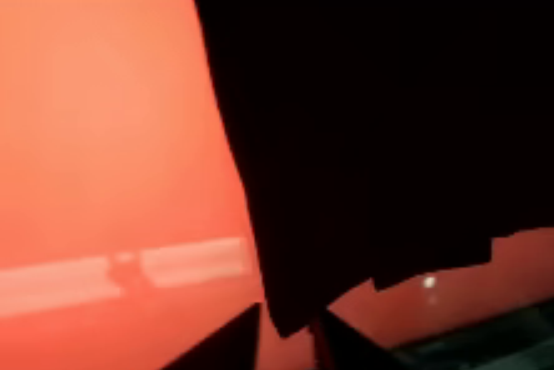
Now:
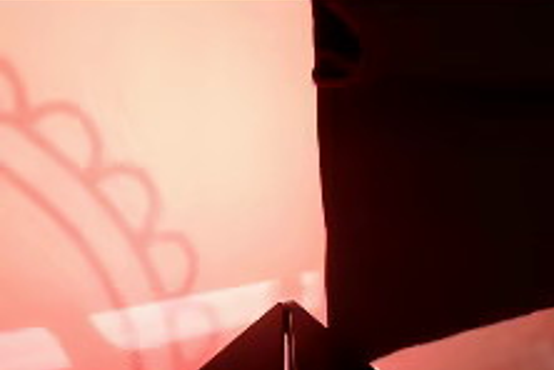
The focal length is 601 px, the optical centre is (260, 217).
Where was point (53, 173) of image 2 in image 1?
out of view
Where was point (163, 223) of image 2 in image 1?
out of view
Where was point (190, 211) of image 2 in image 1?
out of view
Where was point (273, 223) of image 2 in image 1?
out of view
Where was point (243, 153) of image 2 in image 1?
out of view
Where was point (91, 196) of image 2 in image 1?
out of view
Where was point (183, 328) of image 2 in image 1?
out of view
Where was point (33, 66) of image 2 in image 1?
out of view
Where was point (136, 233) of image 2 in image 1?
out of view
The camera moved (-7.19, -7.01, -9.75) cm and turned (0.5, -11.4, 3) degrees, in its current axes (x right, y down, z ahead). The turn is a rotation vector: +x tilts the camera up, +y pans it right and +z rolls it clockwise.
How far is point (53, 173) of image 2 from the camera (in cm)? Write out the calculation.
In image 1: out of view, so can't triangulate
Depth by eye ≈ 25.6 cm
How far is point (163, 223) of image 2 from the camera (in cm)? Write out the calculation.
In image 1: out of view, so can't triangulate
Depth by eye ≈ 28.0 cm
